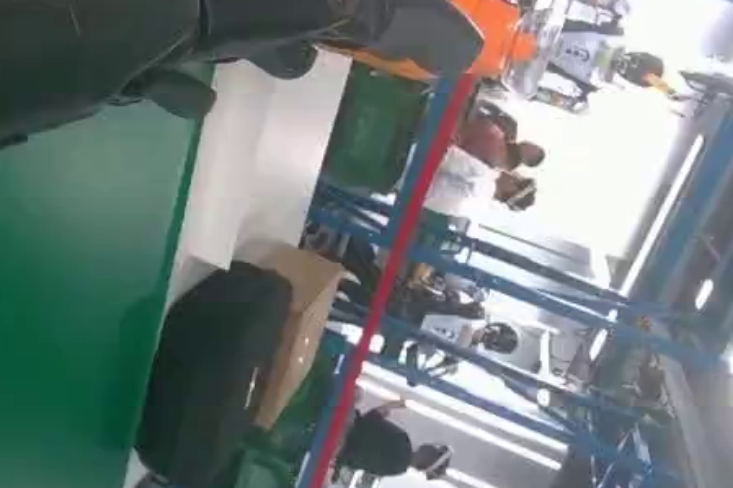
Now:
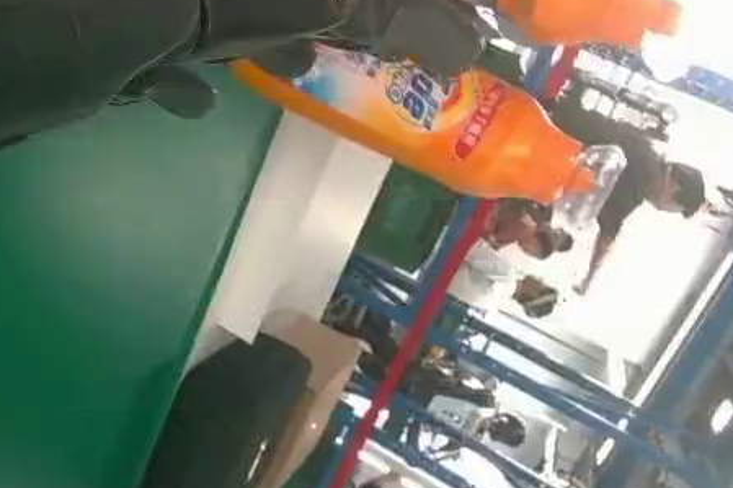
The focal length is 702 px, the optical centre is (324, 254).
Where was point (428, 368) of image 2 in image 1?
[416, 288]
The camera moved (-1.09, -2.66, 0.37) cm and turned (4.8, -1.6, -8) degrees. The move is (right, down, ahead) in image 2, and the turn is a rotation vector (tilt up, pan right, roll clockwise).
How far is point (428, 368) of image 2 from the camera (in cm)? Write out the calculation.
In image 1: (416, 288)
Lens distortion: small
Corrected for the turn = (416, 288) rotated by (-4.8, 1.6, 8) degrees = (427, 361)
Disparity in y = 361 - 368 = -7 px, too small to triangulate
Depth: about 347.0 cm
